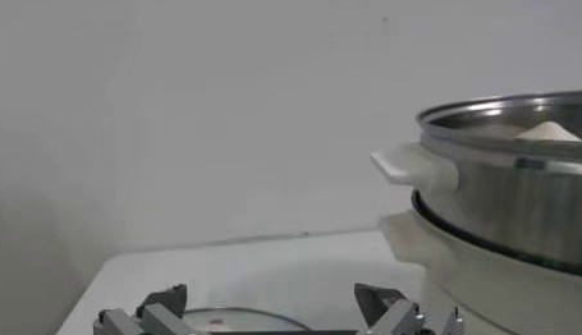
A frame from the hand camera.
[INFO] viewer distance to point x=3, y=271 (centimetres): 64.5
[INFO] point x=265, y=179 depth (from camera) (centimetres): 66.6
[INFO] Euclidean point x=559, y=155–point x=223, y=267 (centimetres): 45.5
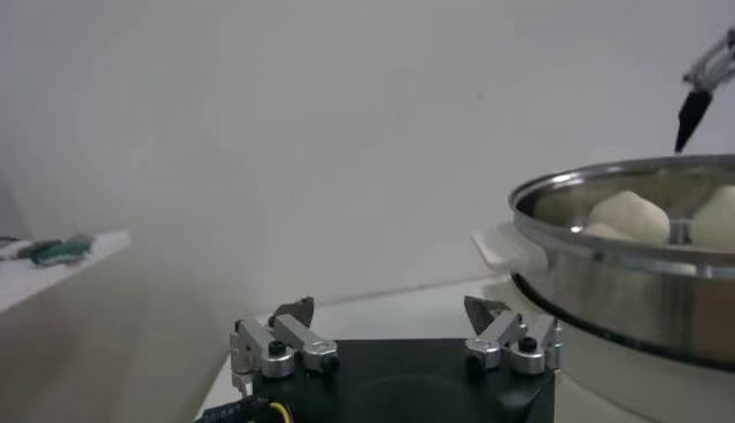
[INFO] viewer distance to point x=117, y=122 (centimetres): 60.5
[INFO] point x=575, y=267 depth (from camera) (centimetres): 26.3
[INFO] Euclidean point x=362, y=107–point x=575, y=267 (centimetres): 44.1
